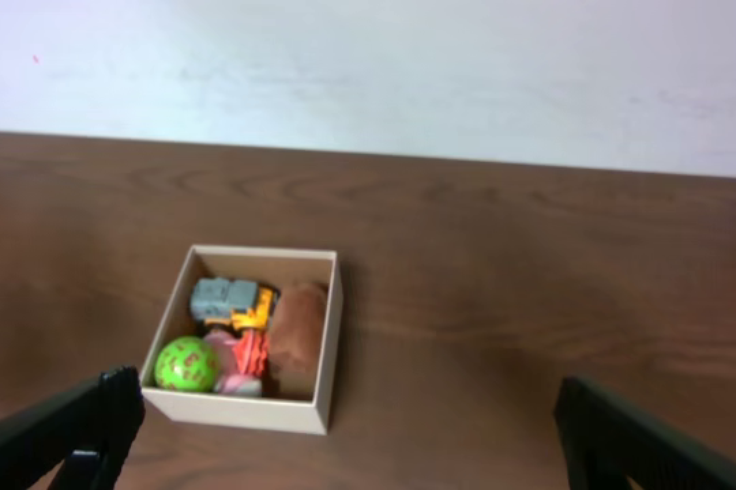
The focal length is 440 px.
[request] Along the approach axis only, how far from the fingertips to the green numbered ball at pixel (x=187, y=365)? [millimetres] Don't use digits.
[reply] Two hundred eighty-nine millimetres
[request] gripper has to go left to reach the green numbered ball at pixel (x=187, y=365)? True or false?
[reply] True
